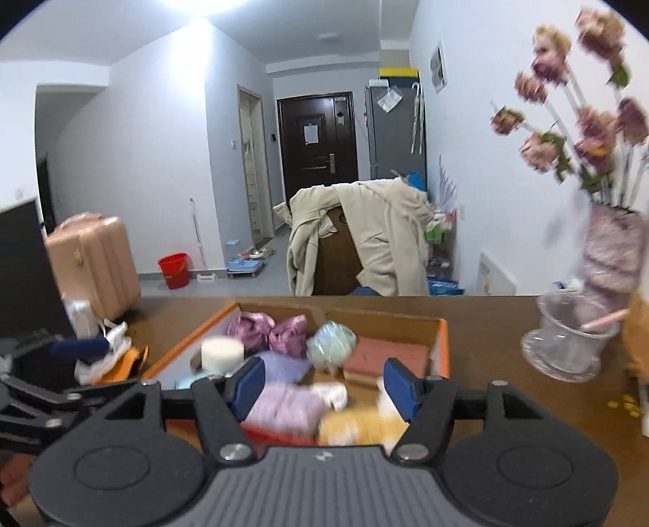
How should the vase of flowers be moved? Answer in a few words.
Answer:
Hold the vase upright, avoiding the flowers.
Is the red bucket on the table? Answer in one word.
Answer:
No
Based on this photo, what's the distance between the point at 369,206 and the point at 275,61? Use centimeters. No need to be exact.
Answer:
404
Need depth of the table at 495,324 from the camera. Use centimeters. No need to be exact.
Answer:
48
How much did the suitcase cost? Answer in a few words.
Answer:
Can't tell from the photo.
distance camera the point at 280,35
Use centimeters. No need to be exact.
Answer:
257
